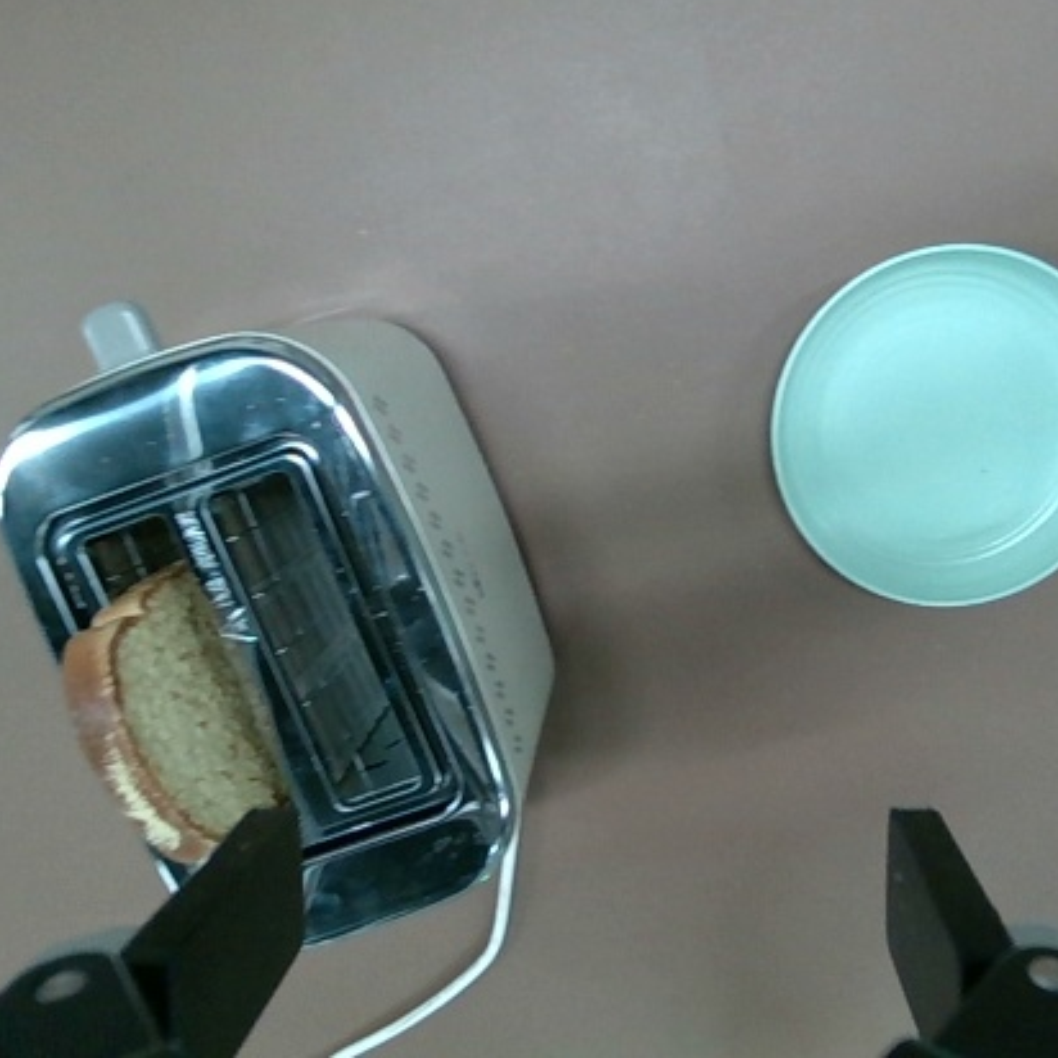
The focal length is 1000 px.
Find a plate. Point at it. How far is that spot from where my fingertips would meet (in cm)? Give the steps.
Where the fingertips would meet: at (597, 829), depth ≈ 16.4 cm
Plate: at (956, 396), depth ≈ 55.2 cm
Ahead = object depth − fingertip depth = 55.2 − 16.4 = 38.8 cm
Right of the fingertips ≈ 17.5 cm
Down from the fingertips ≈ -9.3 cm
Total distance = √(ahead² + right² + down²) = √(38.8² + 17.5² + (-9.3)²) = 43.6 cm
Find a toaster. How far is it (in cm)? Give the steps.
Location: (301, 466)
Edges: (178, 348), (418, 908)
Size in pixels = √((418 − 178)² + (908 − 348)²) = 609 px
Real size ≈ 24.4 cm
Distance = focal length × real size / size in pixels = 1000 × 24.4 / 609 = 40.1 cm
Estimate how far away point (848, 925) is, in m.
0.616
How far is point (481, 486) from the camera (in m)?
0.520
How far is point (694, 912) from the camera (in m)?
0.612
